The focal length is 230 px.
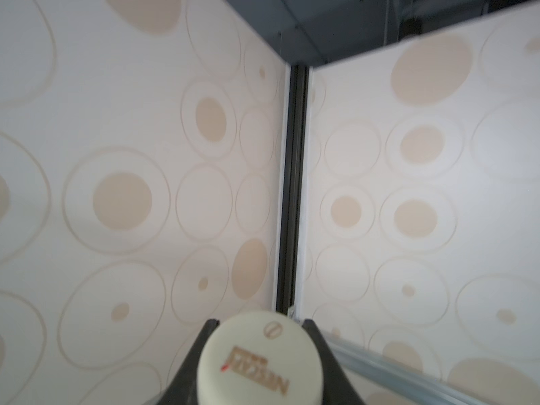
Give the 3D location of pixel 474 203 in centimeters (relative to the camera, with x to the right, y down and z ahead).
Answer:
(29.4, 0.1, 34.1)

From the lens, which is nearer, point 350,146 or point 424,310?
point 424,310

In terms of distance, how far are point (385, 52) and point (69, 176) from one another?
1.628 feet

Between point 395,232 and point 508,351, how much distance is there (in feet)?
0.630

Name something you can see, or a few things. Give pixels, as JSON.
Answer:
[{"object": "plastic bottle", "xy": [259, 361]}]

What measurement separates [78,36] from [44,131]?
3.45 inches

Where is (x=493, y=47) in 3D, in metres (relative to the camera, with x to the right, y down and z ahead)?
(0.312, -0.203, 0.332)

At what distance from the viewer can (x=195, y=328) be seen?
0.324 meters

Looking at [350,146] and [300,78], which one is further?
[300,78]

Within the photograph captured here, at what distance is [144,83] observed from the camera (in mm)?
246

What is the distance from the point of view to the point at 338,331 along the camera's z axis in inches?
17.82

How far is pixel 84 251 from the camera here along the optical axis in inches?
8.24

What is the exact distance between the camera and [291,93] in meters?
0.482

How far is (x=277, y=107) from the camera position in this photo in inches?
18.27

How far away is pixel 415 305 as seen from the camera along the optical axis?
380 millimetres

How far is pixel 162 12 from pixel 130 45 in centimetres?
6.2

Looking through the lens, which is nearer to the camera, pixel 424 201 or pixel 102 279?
pixel 102 279

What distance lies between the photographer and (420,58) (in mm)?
381
